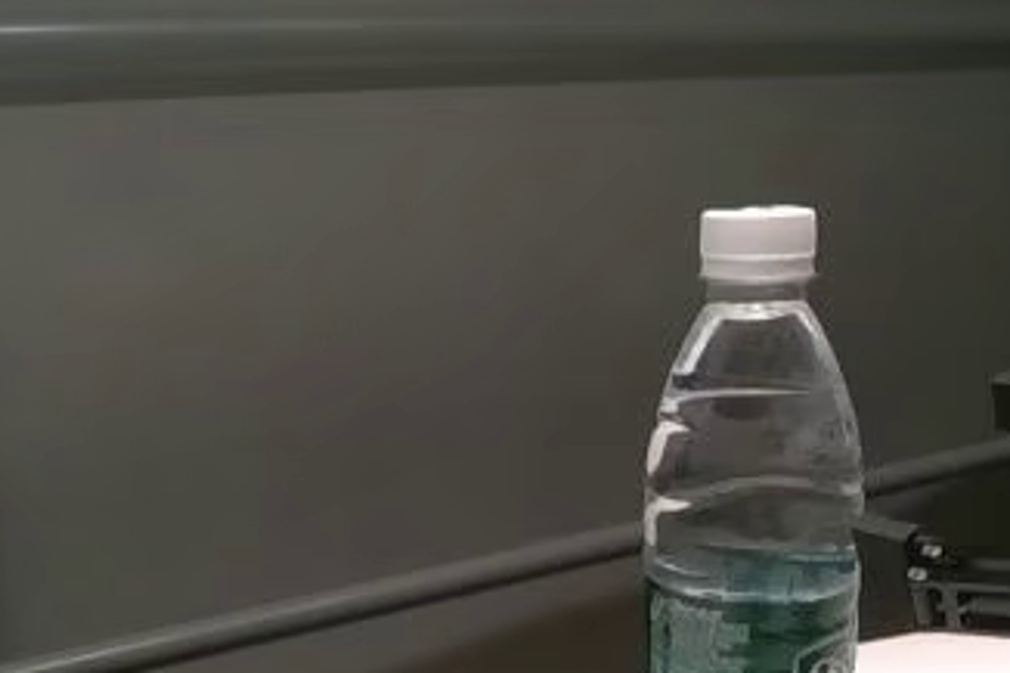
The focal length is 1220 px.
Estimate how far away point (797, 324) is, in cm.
33.1
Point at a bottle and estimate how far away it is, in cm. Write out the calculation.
Location: (754, 451)
Opposite edges: (648, 586), (855, 588)
Span in pixels = sqrt((855 - 648)^2 + (588 - 586)^2) = 207 px
Actual span: about 5.7 cm
Depth = focal length * actual span / span in pixels = 1220 * 5.7 / 207 = 33.6 cm
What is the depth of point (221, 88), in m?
0.662
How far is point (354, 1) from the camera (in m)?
0.893
